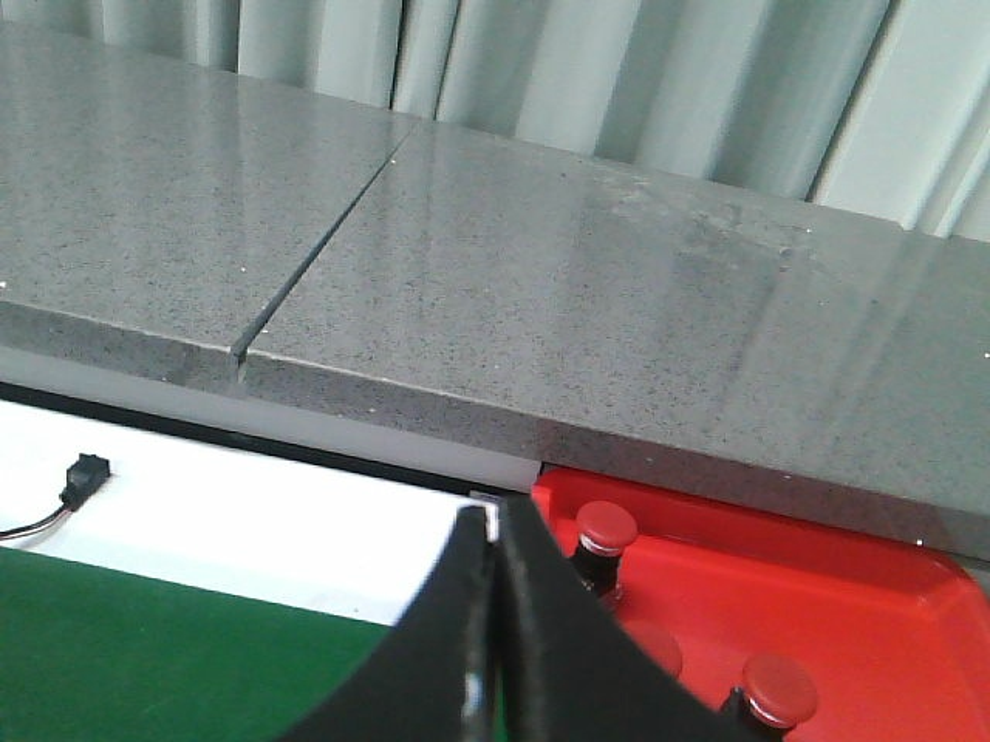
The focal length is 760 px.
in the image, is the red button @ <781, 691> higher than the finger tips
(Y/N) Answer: N.
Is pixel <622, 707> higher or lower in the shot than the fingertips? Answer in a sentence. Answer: In the shot, pixel <622, 707> appears lower than the fingertips.
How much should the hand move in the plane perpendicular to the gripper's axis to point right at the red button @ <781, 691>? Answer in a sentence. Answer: Centering the claw on the red button @ <781, 691> means moving it 14.3cm to the right and 22.7cm down.
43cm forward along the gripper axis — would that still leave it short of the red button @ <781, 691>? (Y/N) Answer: N
